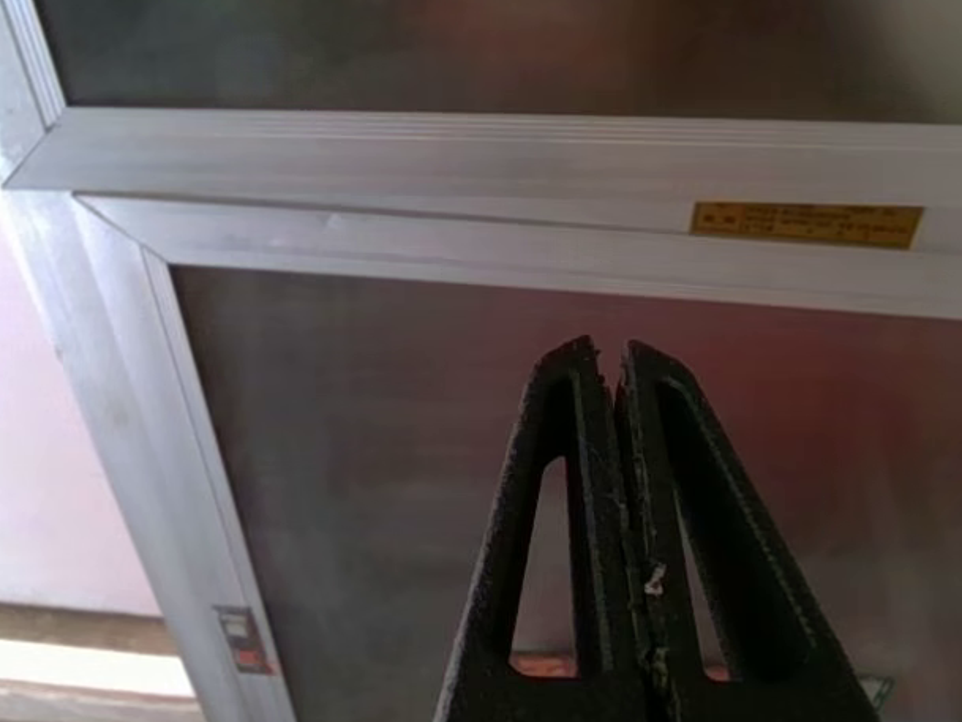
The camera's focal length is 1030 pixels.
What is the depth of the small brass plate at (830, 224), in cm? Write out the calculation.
Actual size ≈ 8.9 cm
Edges: (691, 220), (918, 228)
Apparent size = sqrt((918 - 691)^2 + (228 - 220)^2) = 227 px
Depth = focal length * actual size / apparent size = 1030 * 8.9 / 227 = 40.4 cm
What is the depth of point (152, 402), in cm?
52.9
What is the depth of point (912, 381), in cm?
46.7
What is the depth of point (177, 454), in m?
0.557
